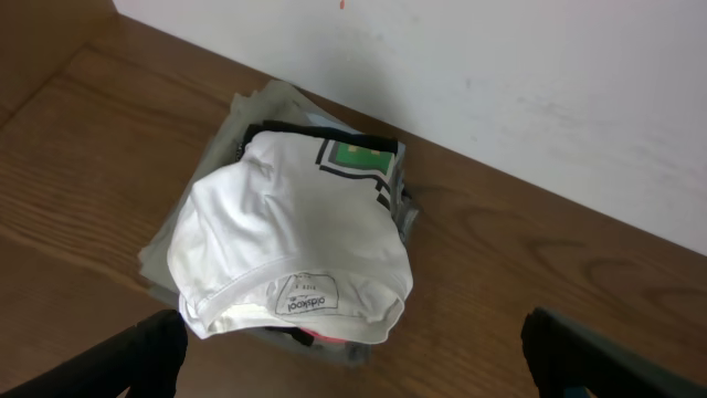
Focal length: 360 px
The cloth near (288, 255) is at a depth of 33cm.
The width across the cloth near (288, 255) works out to 22cm.
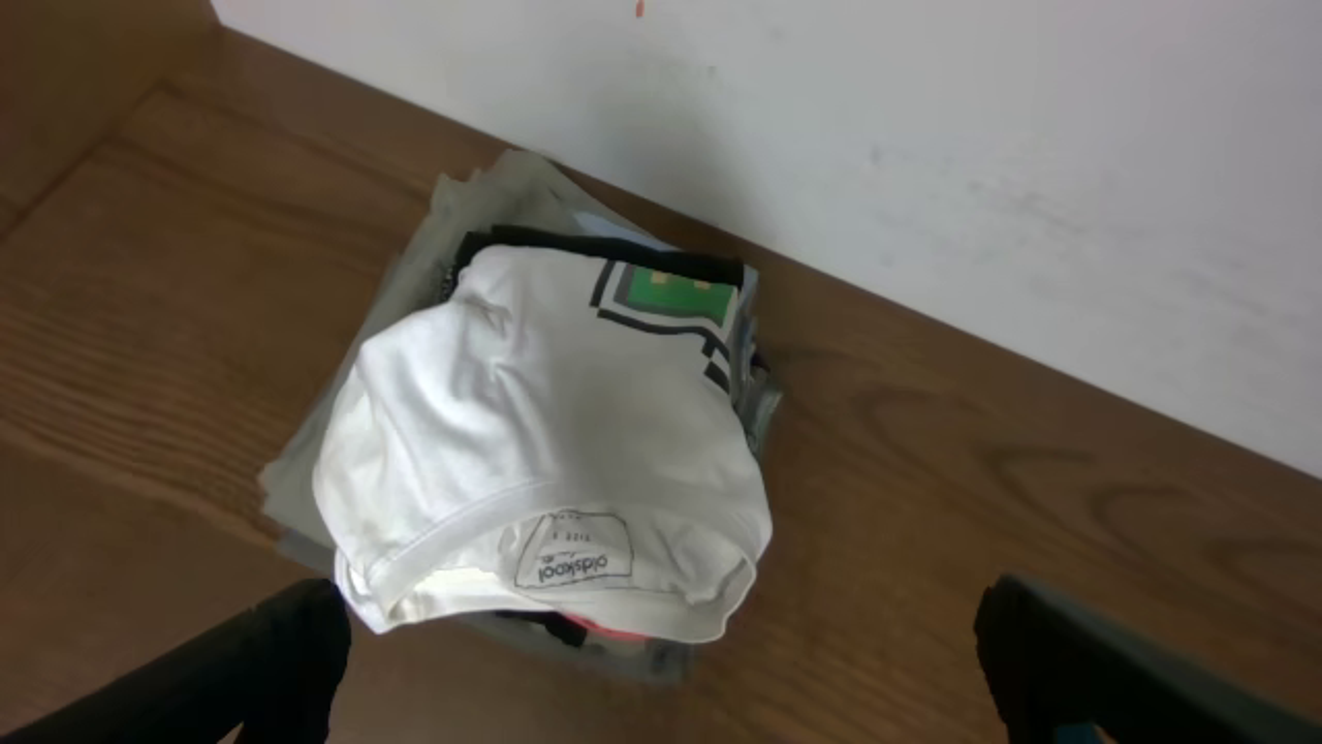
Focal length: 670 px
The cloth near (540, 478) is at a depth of 33cm.
